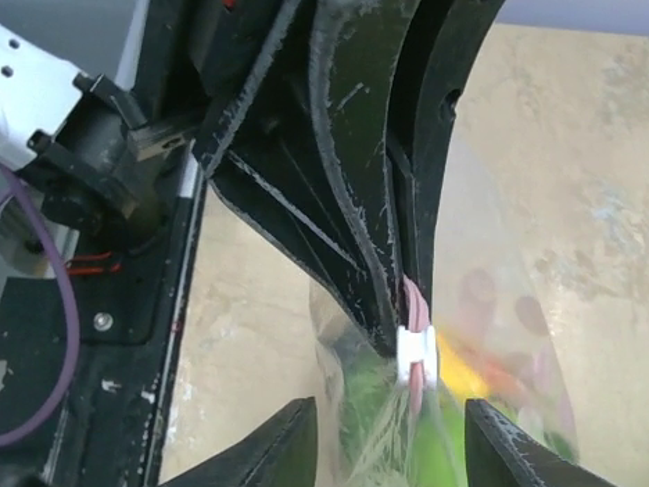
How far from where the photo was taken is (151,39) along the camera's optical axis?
0.145 metres

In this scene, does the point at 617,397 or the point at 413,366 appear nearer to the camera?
the point at 413,366

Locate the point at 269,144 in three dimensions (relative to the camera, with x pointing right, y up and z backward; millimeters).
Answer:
(-14, 26, -165)

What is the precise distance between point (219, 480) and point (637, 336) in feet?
1.556

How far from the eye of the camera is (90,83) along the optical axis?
0.397 meters

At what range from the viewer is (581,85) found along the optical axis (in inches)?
23.09

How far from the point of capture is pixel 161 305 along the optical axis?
488 millimetres

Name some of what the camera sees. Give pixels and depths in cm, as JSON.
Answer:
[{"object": "white slider", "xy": [416, 353], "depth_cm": 16.6}]

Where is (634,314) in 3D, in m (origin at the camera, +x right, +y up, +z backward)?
(0.262, -0.060, -0.480)

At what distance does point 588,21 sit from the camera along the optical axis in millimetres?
635

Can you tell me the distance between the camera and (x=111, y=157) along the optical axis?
1.325 feet

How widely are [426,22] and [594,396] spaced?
1.355ft

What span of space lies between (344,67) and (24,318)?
0.444 metres

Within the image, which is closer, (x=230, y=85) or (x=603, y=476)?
(x=230, y=85)

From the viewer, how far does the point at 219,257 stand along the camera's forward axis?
0.513 m

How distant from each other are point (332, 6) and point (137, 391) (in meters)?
0.414

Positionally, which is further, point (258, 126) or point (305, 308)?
point (305, 308)

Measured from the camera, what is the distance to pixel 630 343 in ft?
1.539
